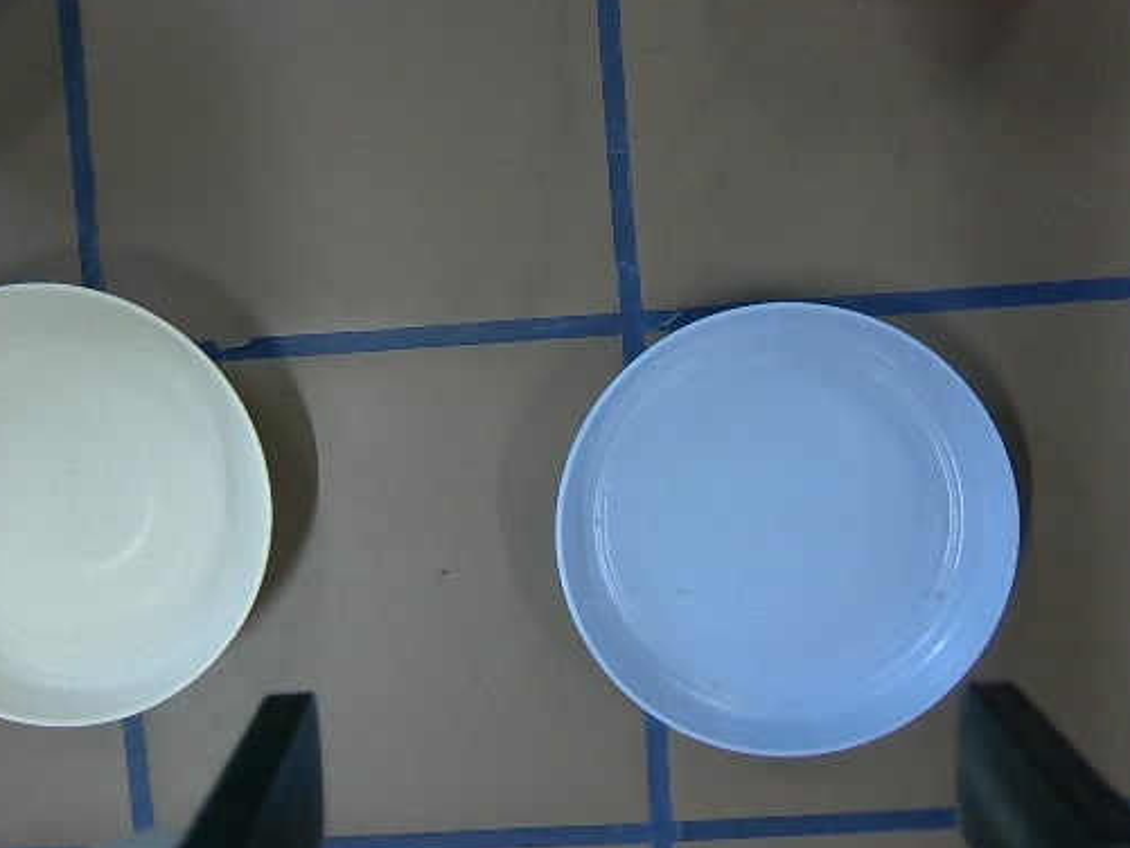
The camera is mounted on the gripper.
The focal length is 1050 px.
Q1. Locate the cream plate with one point.
A1. (48, 504)

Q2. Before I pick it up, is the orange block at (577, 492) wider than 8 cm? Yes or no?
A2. Not found.

